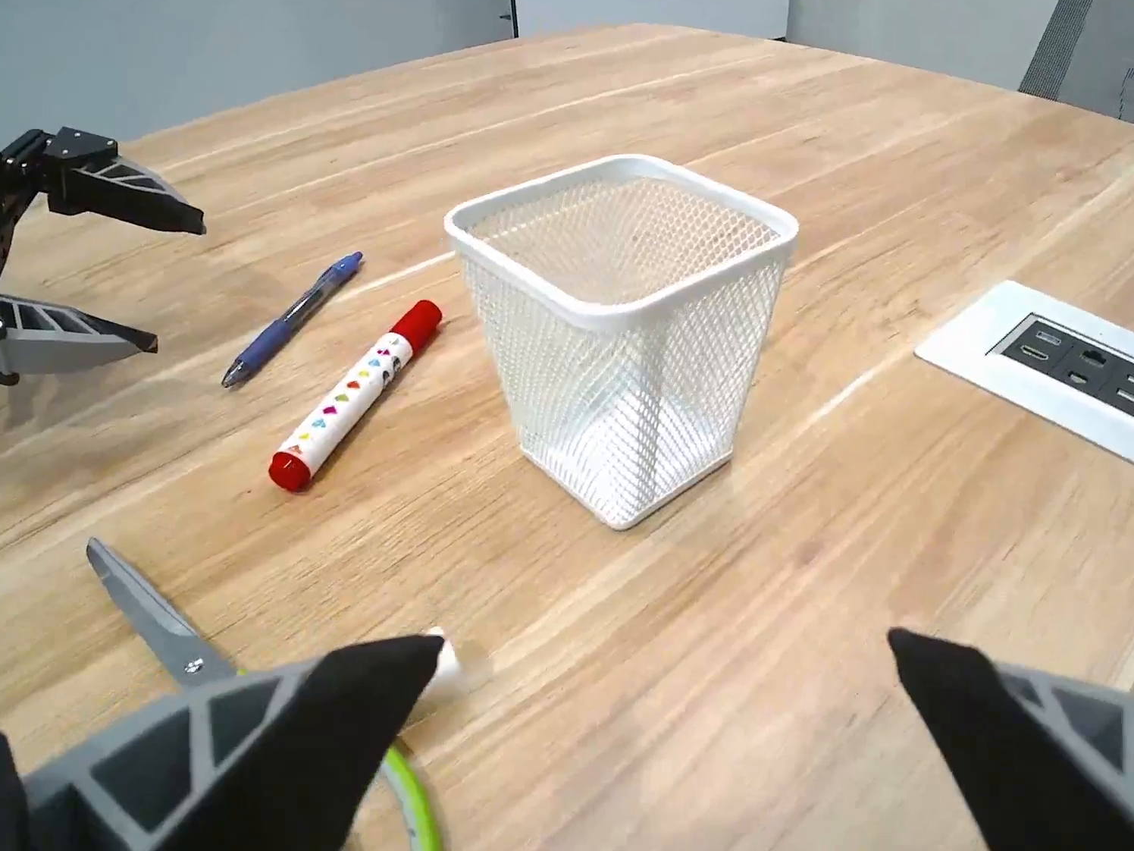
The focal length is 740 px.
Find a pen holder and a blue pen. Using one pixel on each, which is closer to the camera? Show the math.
Pen holder: pixel (622, 277), depth ≈ 31.4 cm
Blue pen: pixel (346, 267), depth ≈ 44.2 cm
Comparison: 31.4 < 44.2
Closer: pen holder
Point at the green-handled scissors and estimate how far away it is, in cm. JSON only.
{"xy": [158, 623], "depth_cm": 24.5}
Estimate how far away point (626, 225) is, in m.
0.303
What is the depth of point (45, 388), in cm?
36.3
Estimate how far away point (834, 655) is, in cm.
25.1
